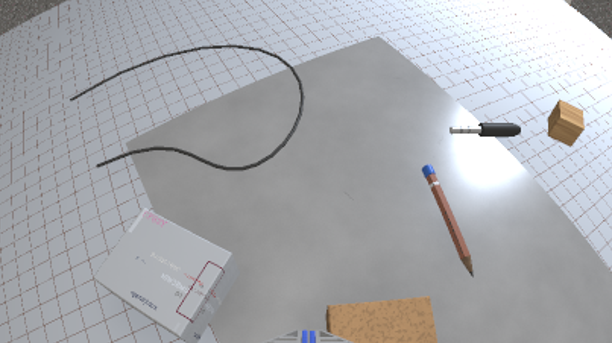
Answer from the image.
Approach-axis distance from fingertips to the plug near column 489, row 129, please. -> 16.8 centimeters.
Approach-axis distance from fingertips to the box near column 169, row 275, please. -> 6.1 centimeters.
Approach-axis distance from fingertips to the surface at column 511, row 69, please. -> 24.9 centimeters.
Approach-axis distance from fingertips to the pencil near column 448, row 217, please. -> 11.6 centimeters.
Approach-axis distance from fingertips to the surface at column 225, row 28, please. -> 28.2 centimeters.
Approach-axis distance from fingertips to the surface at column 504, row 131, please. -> 16.9 centimeters.
